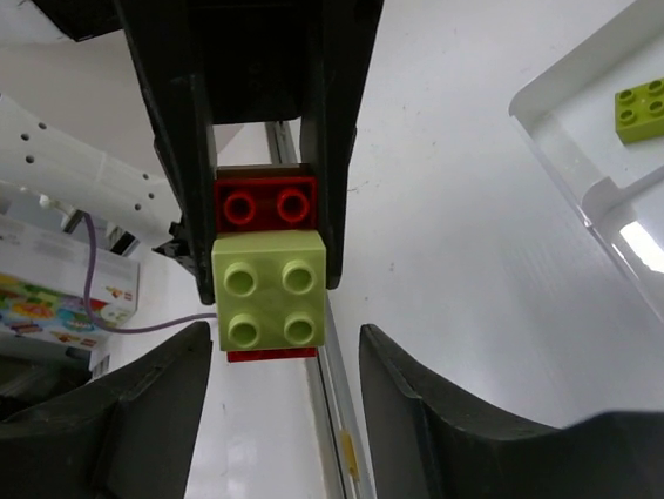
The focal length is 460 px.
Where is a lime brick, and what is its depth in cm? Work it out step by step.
Pixel: (643, 108)
Edge pixels: (640, 85), (640, 141)
Size in the image = 141 − 85 = 56 px
Real size ≈ 3.7 cm
Distance from the camera = focal length × real size ÷ size in the image = 460 × 3.7 ÷ 56 = 30.4 cm
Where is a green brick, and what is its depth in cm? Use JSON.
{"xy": [269, 289], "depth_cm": 13.0}
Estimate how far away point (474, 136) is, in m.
0.422
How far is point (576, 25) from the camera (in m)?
0.381
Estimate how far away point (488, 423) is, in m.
0.070
